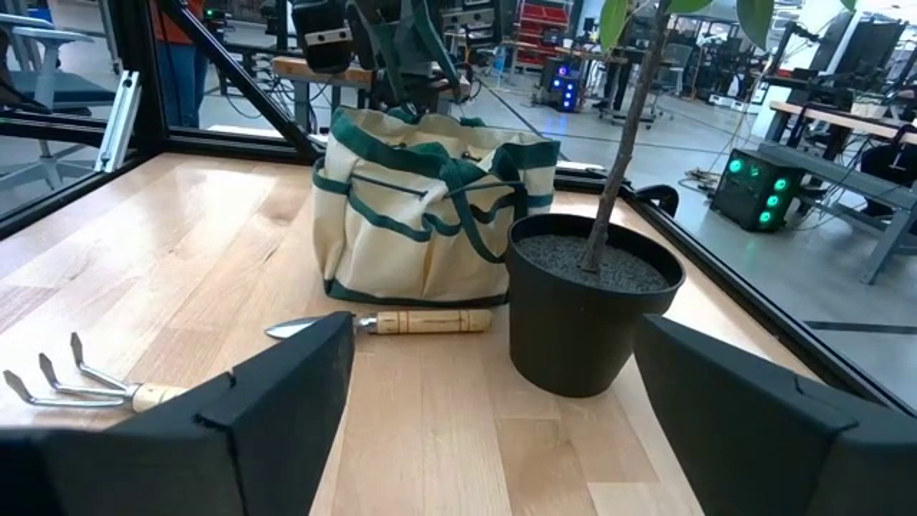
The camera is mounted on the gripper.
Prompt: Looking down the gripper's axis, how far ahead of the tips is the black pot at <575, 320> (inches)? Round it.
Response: 6 in

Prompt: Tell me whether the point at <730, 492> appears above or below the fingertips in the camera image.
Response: below

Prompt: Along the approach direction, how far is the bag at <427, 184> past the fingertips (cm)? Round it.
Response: 24 cm

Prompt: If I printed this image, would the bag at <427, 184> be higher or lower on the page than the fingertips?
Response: higher

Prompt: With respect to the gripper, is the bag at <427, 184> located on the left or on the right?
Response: left

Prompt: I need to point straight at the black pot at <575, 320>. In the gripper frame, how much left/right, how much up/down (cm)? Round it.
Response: right: 6 cm, down: 8 cm

